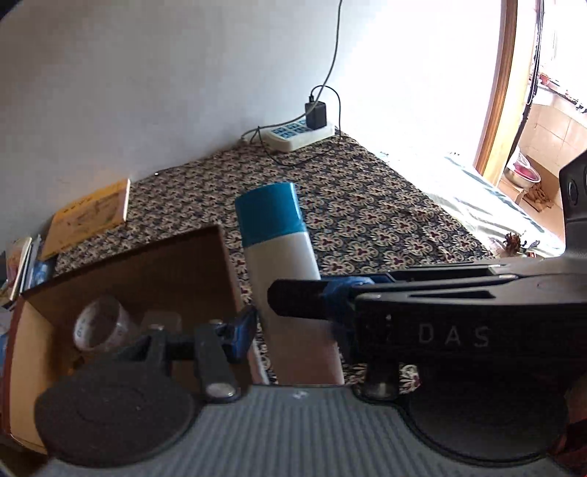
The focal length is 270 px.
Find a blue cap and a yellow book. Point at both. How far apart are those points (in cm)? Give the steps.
Blue cap: pixel (268, 211), depth ≈ 12.4 cm
Yellow book: pixel (101, 211), depth ≈ 48.3 cm
Gap across the image ≈ 43.6 cm
Depth gap = 48.3 − 12.4 = 35.9 cm
Total distance = √(gap across the image² + depth gap²) = √(43.6² + 35.9²) = 56.5 cm
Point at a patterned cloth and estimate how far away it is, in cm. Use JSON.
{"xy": [369, 221], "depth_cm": 43.8}
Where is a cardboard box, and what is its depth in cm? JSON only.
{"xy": [184, 274], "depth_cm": 30.7}
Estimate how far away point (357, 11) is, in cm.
53.1
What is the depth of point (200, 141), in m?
0.611
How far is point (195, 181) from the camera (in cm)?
55.3
